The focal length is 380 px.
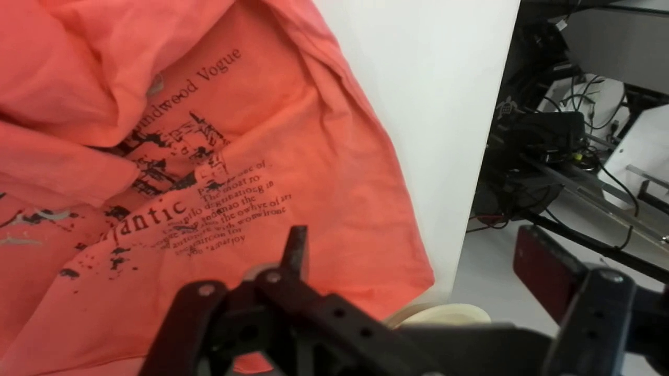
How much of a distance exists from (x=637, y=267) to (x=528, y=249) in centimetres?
62.7

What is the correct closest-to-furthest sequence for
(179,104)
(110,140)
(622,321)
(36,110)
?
(622,321), (36,110), (110,140), (179,104)

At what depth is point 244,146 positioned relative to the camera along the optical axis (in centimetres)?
27.0

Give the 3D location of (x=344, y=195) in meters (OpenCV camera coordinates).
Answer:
(0.007, 0.006, 0.327)

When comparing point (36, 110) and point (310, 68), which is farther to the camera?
point (310, 68)

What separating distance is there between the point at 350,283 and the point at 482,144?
7.07 inches

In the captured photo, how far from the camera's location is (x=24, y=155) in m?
0.206

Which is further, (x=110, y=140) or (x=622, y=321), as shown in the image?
(x=110, y=140)

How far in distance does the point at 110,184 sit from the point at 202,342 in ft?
0.624

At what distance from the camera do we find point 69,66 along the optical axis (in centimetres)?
19.0

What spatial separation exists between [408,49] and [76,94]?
0.704 ft

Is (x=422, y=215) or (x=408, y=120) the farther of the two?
(x=422, y=215)

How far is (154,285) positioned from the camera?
310 millimetres

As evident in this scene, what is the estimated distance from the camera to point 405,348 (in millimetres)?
78

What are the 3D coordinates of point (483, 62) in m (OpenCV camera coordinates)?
(0.118, -0.101, 0.307)

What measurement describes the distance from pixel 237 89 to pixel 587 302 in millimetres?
234

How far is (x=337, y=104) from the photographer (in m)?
0.276

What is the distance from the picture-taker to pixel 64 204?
0.260 metres

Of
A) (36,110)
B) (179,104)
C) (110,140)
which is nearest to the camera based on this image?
(36,110)

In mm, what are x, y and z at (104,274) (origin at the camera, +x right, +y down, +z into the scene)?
(-171, 64, 283)

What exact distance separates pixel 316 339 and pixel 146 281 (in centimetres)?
26.3

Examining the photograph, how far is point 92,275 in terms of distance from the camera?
0.280 m

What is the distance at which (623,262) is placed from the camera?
63.4 cm
